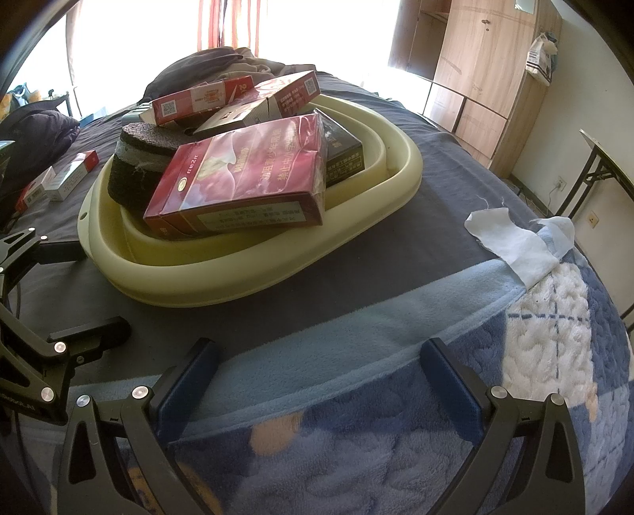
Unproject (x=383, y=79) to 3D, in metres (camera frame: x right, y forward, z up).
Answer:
(0.608, 1.749, 1.847)

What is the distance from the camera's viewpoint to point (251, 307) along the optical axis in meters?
0.138

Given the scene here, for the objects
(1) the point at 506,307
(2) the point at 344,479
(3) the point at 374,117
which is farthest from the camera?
(3) the point at 374,117

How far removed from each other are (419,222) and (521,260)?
99mm

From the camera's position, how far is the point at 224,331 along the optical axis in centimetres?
12.8

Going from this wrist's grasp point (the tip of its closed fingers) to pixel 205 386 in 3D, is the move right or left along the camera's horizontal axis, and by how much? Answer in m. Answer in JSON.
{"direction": "left", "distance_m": 0.054}

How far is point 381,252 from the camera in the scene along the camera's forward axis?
6.53 inches

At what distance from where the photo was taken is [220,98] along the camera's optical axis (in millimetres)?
172

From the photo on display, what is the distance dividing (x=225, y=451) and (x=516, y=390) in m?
0.167

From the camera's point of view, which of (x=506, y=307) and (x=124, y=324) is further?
(x=506, y=307)

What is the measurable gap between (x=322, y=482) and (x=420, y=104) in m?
2.279

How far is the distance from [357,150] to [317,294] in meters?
0.090

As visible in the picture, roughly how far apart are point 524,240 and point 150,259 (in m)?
0.292

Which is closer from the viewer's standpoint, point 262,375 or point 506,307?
point 262,375

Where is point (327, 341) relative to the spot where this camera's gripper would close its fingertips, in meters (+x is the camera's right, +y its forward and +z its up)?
(0.004, -0.002, 0.002)

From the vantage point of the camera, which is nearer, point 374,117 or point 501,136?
point 374,117

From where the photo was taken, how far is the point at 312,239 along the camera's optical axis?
0.110 m

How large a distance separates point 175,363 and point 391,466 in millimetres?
122

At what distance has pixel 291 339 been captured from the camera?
0.128 m

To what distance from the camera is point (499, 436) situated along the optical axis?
4.6 centimetres

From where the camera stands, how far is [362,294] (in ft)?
0.481

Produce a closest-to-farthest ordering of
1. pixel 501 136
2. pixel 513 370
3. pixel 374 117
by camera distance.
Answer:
pixel 513 370
pixel 374 117
pixel 501 136

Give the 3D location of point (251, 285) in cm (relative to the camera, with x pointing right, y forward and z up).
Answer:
(-2.9, 10.5, -0.4)

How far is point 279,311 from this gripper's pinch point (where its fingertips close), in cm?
2.9

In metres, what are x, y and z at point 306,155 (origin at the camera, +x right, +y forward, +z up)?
(-0.005, 0.101, 0.053)

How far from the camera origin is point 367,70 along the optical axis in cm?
171.9

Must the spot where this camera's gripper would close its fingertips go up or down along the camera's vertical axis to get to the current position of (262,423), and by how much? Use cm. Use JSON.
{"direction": "down", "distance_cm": 3.2}
